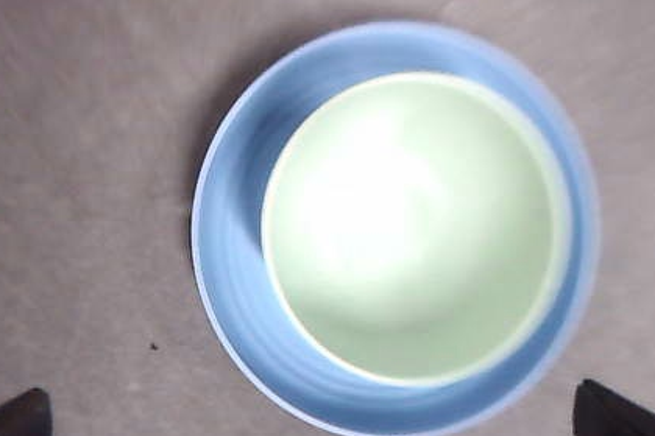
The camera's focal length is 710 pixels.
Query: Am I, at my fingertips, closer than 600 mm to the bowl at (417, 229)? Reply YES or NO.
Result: YES
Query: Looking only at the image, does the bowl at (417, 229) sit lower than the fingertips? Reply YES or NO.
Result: NO
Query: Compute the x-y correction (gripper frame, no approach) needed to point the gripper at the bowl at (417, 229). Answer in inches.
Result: 2.0 in to the right, then 2.1 in down
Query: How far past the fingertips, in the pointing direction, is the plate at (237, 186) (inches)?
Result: 8.7 in
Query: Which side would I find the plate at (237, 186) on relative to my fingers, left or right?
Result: left
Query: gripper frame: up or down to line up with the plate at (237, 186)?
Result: down
